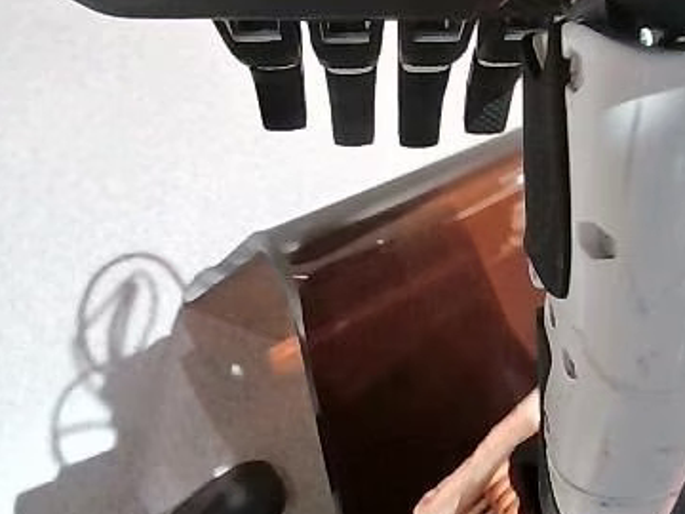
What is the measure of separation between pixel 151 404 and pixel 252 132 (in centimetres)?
29.6

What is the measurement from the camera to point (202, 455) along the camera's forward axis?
0.586m

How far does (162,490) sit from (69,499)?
7.1 cm

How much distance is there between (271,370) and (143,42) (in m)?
0.383

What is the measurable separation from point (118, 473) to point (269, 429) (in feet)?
0.421

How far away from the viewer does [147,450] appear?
1.890ft

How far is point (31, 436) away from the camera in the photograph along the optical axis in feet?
1.825

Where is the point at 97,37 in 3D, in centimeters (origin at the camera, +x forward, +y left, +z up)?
(67.1, 26.4, 23.9)

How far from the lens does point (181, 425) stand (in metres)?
0.588

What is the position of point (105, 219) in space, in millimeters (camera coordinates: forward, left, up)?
(622, 228, 38)

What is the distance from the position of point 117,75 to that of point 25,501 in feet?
1.333

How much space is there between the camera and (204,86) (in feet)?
2.265

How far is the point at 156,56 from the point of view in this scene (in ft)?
2.242

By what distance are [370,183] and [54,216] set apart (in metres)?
0.322

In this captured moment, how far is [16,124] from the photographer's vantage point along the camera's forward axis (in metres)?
0.623

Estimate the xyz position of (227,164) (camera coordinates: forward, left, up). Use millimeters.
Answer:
(672, 123, 101)

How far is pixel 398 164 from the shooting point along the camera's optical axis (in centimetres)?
72.8

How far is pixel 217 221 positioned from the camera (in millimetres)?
651
